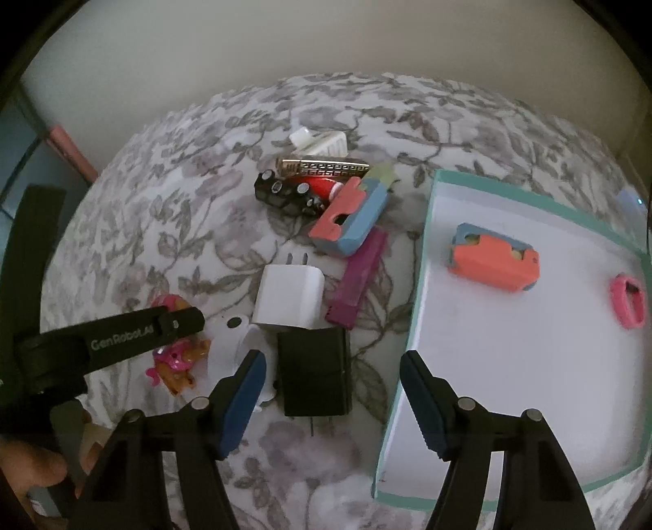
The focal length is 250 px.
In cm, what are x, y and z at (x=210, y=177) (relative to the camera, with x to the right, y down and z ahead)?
(-15.1, -13.8, 26.9)

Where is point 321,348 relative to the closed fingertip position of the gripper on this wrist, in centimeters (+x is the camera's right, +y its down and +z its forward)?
(-0.6, -0.2, 0.9)

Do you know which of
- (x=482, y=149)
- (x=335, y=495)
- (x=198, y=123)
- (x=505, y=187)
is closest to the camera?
(x=335, y=495)

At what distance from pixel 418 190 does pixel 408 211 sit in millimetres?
28

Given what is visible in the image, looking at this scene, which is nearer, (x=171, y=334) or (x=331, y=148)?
(x=171, y=334)

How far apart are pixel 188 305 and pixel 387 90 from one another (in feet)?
1.270

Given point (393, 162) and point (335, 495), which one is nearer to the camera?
point (335, 495)

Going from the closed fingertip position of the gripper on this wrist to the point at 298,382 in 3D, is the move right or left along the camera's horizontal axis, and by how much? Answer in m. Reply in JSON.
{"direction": "left", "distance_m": 0.020}

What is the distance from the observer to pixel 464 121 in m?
0.234

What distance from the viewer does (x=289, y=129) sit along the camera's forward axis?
27.1 centimetres

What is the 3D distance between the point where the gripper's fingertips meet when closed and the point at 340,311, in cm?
4.2

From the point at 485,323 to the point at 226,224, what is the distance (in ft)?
0.790

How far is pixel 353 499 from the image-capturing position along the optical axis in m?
0.120

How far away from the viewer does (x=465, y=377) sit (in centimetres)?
13.9

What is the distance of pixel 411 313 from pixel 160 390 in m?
0.220

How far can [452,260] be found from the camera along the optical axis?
15.7 cm

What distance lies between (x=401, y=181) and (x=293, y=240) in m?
0.113

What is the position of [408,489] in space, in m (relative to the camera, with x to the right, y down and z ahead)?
(0.050, 0.130, 0.117)

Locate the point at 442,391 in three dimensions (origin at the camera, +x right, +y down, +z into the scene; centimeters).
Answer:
(3.8, 3.5, 7.3)

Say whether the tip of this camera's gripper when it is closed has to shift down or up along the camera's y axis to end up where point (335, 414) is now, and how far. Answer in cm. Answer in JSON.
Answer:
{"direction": "down", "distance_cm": 3.5}

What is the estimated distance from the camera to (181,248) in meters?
0.230

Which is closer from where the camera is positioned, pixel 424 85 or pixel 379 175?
pixel 379 175

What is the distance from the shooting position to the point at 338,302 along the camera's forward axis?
0.169m

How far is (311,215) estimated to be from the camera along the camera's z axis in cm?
20.4

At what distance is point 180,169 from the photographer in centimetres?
28.0

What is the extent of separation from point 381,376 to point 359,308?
0.048 m

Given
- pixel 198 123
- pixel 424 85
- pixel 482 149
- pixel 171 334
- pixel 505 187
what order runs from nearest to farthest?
pixel 171 334 → pixel 505 187 → pixel 482 149 → pixel 424 85 → pixel 198 123
